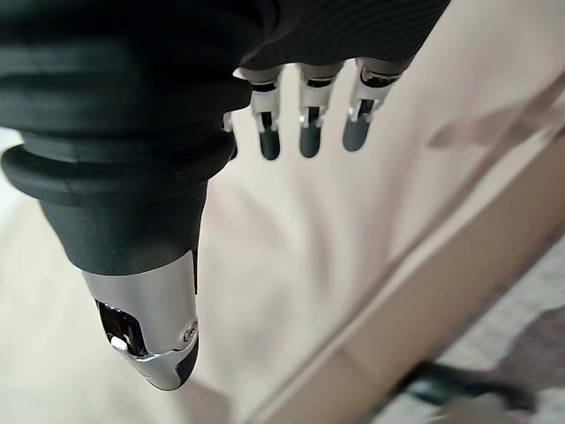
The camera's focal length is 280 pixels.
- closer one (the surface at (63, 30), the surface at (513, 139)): the surface at (63, 30)
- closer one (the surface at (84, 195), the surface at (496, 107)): the surface at (84, 195)
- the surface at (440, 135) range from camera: 0.26 m
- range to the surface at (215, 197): 0.27 m
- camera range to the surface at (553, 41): 0.26 m
